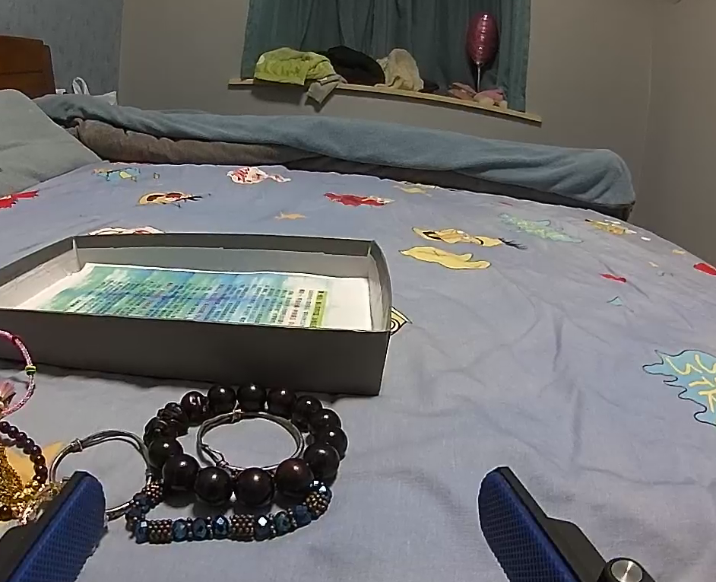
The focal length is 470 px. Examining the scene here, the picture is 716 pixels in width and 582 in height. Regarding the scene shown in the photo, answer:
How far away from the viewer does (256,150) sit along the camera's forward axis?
3.964 feet

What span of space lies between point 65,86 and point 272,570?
7.406ft

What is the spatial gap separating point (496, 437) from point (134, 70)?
266.9 centimetres

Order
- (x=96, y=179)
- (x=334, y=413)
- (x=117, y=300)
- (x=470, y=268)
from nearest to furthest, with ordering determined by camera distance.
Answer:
(x=334, y=413)
(x=117, y=300)
(x=470, y=268)
(x=96, y=179)

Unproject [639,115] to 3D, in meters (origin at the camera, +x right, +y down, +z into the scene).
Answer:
(1.569, -0.993, 2.107)

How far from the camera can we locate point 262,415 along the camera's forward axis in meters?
0.210

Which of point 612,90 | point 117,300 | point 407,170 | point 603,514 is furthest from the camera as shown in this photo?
point 612,90

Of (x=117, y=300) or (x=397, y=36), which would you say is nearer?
(x=117, y=300)

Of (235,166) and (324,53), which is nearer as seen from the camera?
(235,166)

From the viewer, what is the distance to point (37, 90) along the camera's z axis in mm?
1397

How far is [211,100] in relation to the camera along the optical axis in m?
2.247

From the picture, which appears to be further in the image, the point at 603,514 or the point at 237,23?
the point at 237,23

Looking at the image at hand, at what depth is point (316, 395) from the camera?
0.228 meters

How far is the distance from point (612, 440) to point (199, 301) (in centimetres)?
29.2

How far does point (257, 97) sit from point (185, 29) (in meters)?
0.571

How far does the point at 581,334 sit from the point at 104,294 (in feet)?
1.249

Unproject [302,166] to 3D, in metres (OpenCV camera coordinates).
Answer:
(-0.143, -0.339, 1.233)

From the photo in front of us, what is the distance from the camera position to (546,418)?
22.4 cm

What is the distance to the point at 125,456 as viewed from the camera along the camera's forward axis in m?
0.169

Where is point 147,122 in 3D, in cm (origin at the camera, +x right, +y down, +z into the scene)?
(-59.0, -51.0, 121.1)

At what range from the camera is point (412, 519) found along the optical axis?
14.9cm

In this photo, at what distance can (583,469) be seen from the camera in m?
0.181

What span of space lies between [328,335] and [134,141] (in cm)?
123.3
